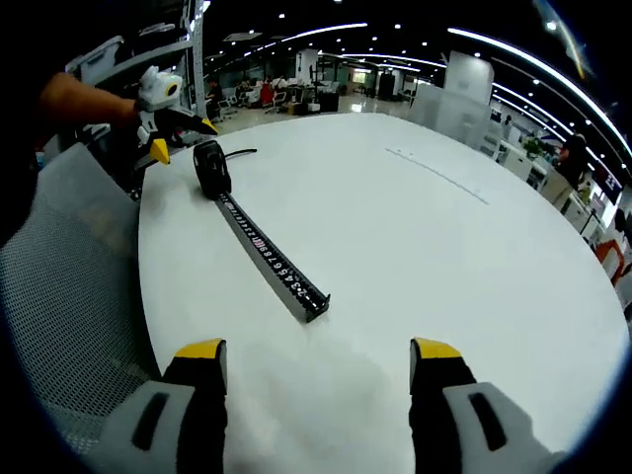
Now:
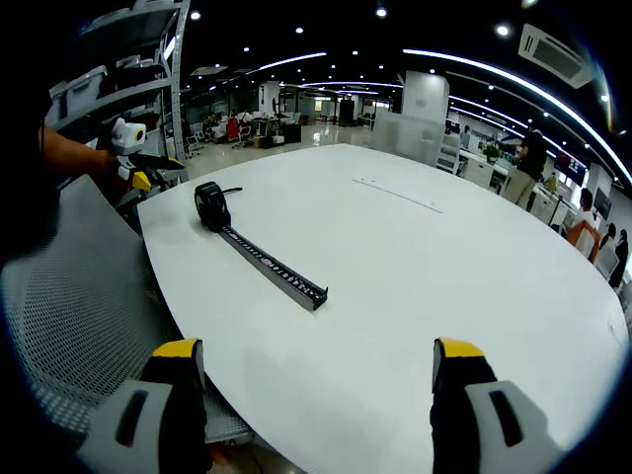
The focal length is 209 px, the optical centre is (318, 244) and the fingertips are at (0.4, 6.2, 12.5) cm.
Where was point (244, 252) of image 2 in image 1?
[236, 228]
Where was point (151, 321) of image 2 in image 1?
[129, 315]
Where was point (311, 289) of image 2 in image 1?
[308, 292]
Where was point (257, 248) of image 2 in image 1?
[252, 223]
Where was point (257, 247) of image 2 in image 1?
[252, 221]
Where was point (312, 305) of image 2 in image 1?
[306, 316]
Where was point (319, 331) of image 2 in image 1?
[311, 348]
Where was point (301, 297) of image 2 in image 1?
[294, 302]
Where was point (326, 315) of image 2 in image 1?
[323, 329]
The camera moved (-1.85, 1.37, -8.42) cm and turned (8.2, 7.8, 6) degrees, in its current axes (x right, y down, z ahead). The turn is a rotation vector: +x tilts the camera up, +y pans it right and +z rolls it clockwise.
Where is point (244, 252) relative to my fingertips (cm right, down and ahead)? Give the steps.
Match in image 1: (236, 228)
Lens distortion: small
Corrected for the turn = (236, 228) rotated by (-8.2, -7.8, -6) degrees = (201, 269)
Shift in x = 201 − 244 = -43 px
Pixels from centre = 201 − 318 = -117 px
Depth = (focal length × move right − pixels from centre × move ahead) ÷ shift = (209 × (-1.85) − (-117) × (-8.42)) ÷ (-43) = (-386.65 − 985.14) ÷ (-43) = -1371.79 ÷ (-43) = 31.9 cm
Right of the camera ≈ -11.9 cm
Down from the camera ≈ 1.3 cm
From the fingertips = (right, down, depth) − fingertips = (-11.9, 1.3, 31.9) − (0.4, 6.2, 12.5) = (-12.3, -4.9, 19.4) cm
Between the fingers? no
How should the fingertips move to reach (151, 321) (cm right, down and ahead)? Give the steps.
Match in image 1: (129, 315)
Lens distortion: too large to triangulate
Depth by eye ≈ 19.3 cm
Right of the camera ≈ -21.7 cm
Down from the camera ≈ 10.0 cm
From the fingertips = (right, down, depth) − fingertips = (-21.7, 10.0, 19.3) − (0.4, 6.2, 12.5) = (-22.1, 3.8, 6.8) cm
Between the fingers? no
